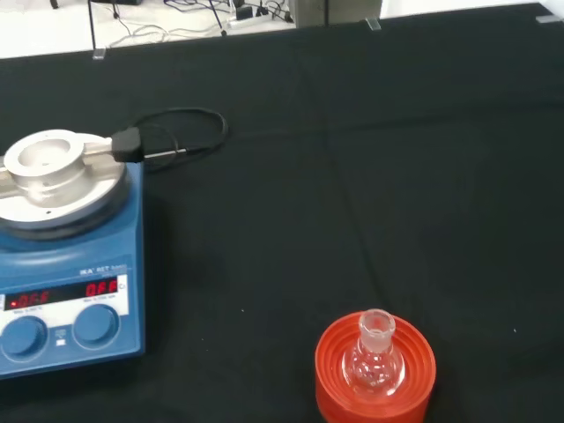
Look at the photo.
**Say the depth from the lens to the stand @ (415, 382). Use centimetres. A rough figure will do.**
About 42 centimetres.

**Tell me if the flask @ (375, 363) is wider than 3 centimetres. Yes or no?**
Yes.

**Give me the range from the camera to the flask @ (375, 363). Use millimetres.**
About 420 millimetres.

